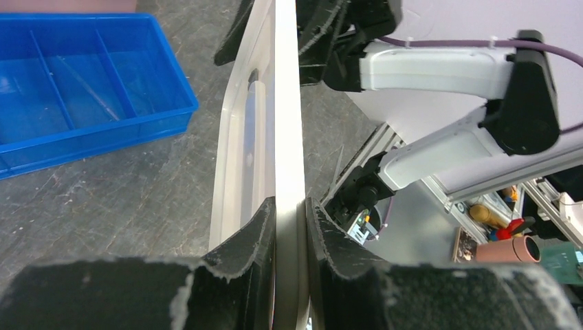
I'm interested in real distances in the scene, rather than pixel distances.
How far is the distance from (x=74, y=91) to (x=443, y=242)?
2.867 ft

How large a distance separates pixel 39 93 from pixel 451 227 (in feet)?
3.12

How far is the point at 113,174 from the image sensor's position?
462mm

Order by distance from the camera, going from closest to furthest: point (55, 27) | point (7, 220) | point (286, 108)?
point (286, 108) → point (7, 220) → point (55, 27)

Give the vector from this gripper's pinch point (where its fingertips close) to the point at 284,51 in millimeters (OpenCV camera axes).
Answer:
(-4, -83, 19)

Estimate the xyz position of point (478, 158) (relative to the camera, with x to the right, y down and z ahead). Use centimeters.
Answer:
(26.2, -1.1, 42.3)

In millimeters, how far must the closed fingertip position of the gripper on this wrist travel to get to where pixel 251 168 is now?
87

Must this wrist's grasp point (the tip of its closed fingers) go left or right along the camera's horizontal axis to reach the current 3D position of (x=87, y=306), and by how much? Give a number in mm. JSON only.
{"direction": "left", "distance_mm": 20}

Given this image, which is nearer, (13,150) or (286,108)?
(286,108)

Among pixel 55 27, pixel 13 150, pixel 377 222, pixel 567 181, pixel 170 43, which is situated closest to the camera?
pixel 13 150

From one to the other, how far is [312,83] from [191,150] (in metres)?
0.29

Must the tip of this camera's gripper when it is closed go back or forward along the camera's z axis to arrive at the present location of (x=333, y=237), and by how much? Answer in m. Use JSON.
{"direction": "back", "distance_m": 0.057}

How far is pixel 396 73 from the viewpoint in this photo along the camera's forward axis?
1.326 feet

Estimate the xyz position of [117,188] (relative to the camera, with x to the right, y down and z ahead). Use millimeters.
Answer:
(-277, 35, 458)

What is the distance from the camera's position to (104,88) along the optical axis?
499 mm

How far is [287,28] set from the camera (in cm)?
17.6

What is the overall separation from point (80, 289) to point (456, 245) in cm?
90.6

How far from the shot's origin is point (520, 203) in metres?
1.06

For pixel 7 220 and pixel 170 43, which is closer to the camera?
pixel 7 220

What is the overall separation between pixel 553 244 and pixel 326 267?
145.1cm

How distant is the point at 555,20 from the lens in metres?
0.55

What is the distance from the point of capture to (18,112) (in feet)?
1.41

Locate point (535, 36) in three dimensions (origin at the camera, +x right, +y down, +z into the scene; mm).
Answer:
(279, -151, 342)

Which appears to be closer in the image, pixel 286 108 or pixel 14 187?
pixel 286 108

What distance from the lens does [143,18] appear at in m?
0.50

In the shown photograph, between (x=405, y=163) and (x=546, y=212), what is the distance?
104.1 cm

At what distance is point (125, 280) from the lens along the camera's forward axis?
0.03 metres
